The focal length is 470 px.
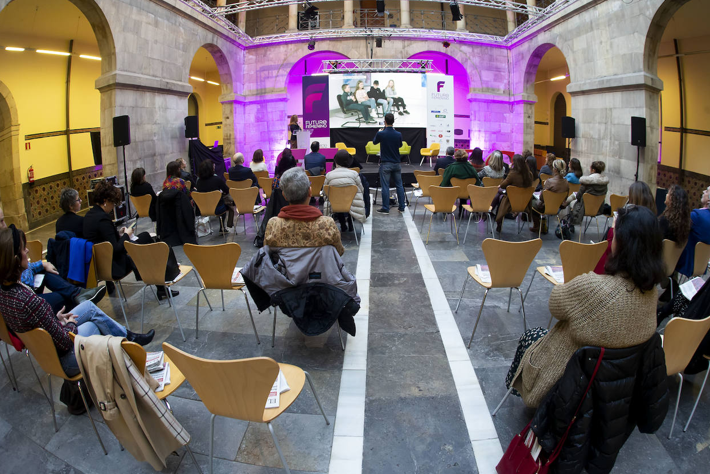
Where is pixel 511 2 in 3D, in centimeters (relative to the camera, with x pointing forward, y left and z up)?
(1312, -444, 665)

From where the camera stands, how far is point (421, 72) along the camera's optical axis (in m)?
13.7

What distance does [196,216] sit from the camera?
22.2 feet

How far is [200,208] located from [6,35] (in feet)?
20.2

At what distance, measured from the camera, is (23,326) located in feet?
8.12

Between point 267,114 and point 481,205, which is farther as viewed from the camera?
point 267,114

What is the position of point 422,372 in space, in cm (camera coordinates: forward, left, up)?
(316, -46, -92)

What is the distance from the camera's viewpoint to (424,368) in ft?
10.6

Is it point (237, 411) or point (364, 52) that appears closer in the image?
point (237, 411)

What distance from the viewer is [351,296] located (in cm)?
316

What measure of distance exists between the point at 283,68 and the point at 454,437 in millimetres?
15413

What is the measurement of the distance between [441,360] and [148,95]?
9.10 meters

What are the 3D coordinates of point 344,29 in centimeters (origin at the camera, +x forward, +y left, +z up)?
(1518, 33, 677)

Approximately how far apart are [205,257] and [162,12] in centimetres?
901

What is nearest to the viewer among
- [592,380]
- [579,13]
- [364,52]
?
[592,380]

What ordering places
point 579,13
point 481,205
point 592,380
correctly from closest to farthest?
1. point 592,380
2. point 481,205
3. point 579,13

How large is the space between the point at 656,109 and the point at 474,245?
18.5 ft

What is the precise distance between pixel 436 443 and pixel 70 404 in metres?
2.19

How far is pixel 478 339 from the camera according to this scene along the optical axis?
3608 mm

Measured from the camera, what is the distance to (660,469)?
2297mm

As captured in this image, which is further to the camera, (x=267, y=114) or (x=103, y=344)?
(x=267, y=114)

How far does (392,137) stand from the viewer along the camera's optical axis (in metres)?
7.54

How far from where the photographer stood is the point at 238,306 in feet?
14.3
